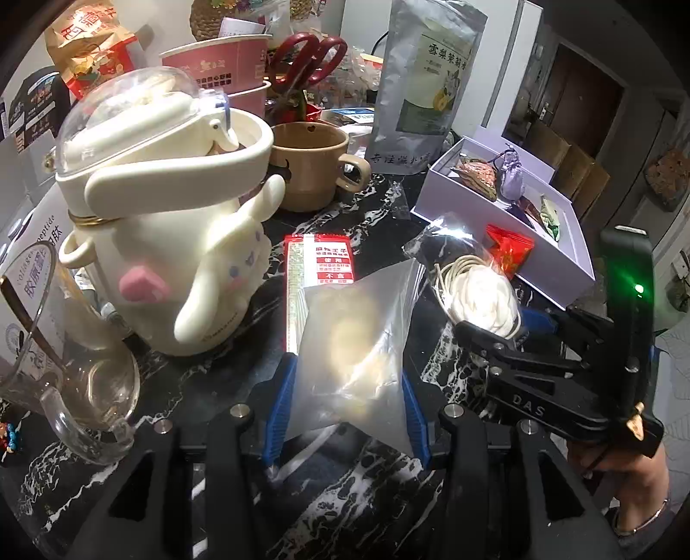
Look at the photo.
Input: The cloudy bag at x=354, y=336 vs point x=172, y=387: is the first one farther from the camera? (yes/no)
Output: no
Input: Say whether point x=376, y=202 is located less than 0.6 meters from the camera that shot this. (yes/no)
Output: yes
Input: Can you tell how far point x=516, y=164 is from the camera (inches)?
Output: 12.2 inches
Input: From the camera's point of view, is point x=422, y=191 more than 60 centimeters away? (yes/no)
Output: no
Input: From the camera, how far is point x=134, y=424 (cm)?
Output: 11.9 centimeters
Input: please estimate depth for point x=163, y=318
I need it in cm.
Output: 10.4 centimeters
